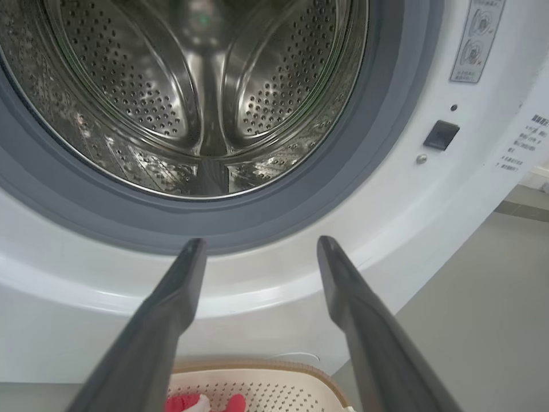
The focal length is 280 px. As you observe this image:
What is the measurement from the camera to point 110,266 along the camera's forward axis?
0.863 ft

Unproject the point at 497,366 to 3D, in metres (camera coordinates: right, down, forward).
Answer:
(0.491, 0.354, 0.619)

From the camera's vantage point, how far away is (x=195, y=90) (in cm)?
50.5

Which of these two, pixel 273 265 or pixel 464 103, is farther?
pixel 273 265

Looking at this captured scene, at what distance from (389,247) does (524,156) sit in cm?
12.9

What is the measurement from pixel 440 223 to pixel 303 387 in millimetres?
273

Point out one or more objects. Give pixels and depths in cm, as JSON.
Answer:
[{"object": "door latch socket", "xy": [440, 135], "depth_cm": 21.7}]

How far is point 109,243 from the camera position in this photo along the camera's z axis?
245mm

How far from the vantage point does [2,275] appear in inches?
9.05

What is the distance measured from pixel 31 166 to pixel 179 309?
212 millimetres

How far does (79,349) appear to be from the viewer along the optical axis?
319 mm

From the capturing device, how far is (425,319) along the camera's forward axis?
26.46 inches

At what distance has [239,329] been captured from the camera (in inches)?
12.95

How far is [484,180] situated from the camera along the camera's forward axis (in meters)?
0.232

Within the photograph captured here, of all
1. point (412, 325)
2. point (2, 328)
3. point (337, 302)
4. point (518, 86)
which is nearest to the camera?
point (337, 302)

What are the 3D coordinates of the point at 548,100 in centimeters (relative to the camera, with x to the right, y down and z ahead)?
(19.1, -7.3, 19.2)

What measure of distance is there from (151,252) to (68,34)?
0.355 metres

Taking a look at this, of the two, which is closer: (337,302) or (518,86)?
(337,302)
